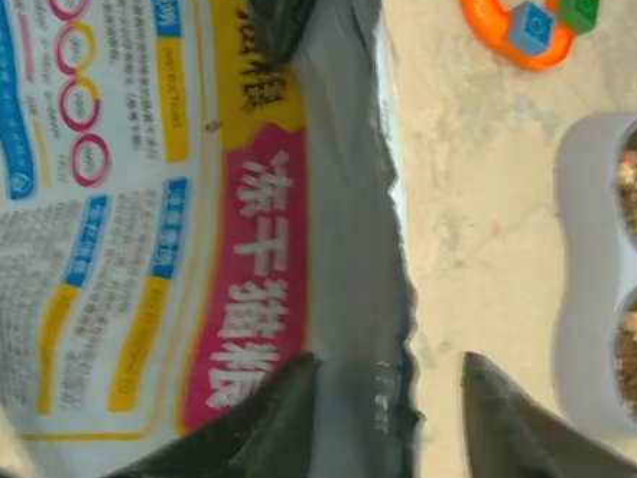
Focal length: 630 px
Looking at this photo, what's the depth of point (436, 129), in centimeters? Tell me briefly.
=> Relative to the camera, point (436, 129) sits at a depth of 49.9 cm.
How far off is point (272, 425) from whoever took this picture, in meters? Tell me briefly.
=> From where the picture was taken, point (272, 425) is about 0.097 m away.
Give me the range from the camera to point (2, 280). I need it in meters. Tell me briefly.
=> Point (2, 280) appears at a camera distance of 0.209 m.
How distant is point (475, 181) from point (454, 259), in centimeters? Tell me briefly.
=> The estimated distance from point (475, 181) to point (454, 259) is 6.9 cm.
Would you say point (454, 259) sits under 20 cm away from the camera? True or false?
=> false
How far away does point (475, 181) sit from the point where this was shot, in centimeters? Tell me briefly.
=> The distance between the lens and point (475, 181) is 51.0 cm.
